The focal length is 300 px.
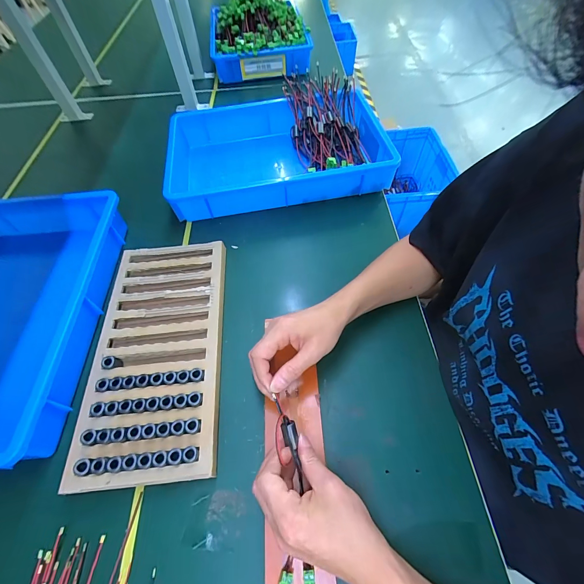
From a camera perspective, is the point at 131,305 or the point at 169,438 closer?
the point at 169,438

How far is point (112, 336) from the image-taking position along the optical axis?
439mm

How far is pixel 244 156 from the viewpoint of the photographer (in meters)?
0.690

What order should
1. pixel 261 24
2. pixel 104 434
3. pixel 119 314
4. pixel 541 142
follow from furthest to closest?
pixel 261 24
pixel 119 314
pixel 104 434
pixel 541 142

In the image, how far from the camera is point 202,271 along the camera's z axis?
0.500m

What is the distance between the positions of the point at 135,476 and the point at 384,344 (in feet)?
1.146

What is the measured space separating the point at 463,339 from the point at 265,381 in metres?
0.238

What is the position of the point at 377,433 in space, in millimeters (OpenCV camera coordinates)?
(107, 177, 377)

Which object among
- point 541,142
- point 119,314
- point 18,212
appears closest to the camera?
point 541,142

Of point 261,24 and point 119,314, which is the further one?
point 261,24

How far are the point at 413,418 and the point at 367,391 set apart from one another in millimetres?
65

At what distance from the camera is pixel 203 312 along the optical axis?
1.520 feet

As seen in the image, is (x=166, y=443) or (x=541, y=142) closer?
(x=541, y=142)

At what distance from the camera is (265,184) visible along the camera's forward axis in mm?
527

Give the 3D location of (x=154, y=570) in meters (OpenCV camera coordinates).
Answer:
(-0.146, 0.295, 0.319)

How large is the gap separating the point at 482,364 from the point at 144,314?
45.0 cm

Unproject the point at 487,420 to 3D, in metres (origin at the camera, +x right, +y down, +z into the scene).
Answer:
(0.201, 0.132, 0.311)

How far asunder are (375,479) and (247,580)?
6.63 inches

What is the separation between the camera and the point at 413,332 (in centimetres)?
43.2

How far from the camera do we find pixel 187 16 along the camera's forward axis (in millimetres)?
638

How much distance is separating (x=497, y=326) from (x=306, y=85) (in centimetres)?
62.3

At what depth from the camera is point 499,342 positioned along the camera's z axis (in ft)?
0.941

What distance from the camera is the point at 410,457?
14.36 inches
